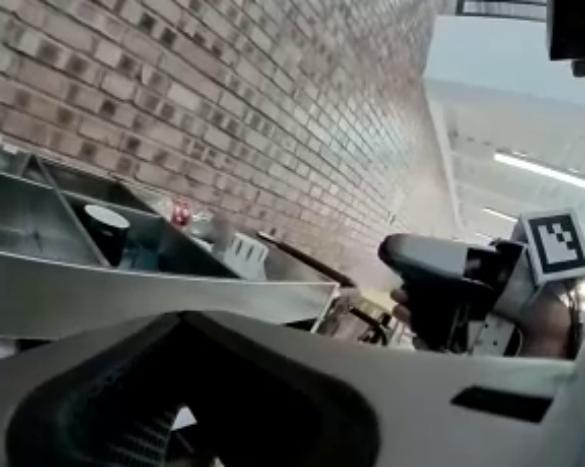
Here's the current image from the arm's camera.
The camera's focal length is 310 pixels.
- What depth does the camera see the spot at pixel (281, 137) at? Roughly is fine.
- Somewhere near 1159 mm.
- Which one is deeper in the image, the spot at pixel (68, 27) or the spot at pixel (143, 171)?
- Looks like the spot at pixel (143, 171).
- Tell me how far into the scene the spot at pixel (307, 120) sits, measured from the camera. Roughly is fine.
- Roughly 1260 mm from the viewpoint.
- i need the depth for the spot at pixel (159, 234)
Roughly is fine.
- It's about 508 mm away.
